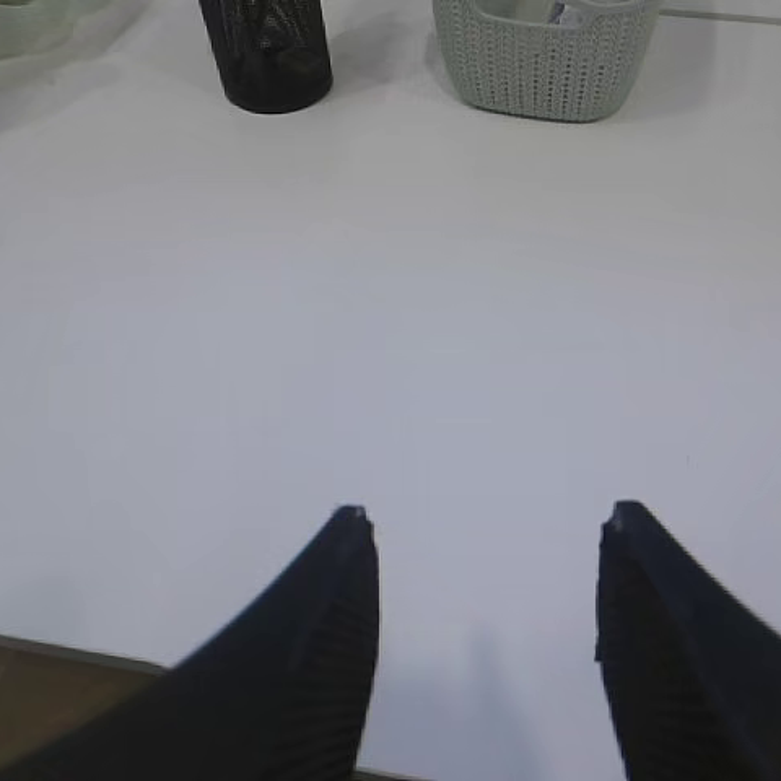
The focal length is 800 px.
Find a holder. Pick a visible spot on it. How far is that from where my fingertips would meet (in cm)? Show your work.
Where the fingertips would meet: at (486, 527), depth: about 12.1 cm
Holder: at (269, 51), depth: about 55.1 cm
Ahead = object depth - fingertip depth = 55.1 - 12.1 = 43.0 cm
Right of the fingertips: about -15.3 cm
Down from the fingertips: about -23.7 cm
Distance = sqrt(ahead^2 + right^2 + down^2) = sqrt(43.0^2 + (-15.3)^2 + (-23.7)^2) = 51.4 cm
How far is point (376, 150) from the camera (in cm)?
54.4
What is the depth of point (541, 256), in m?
0.48
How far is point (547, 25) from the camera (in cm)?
51.4
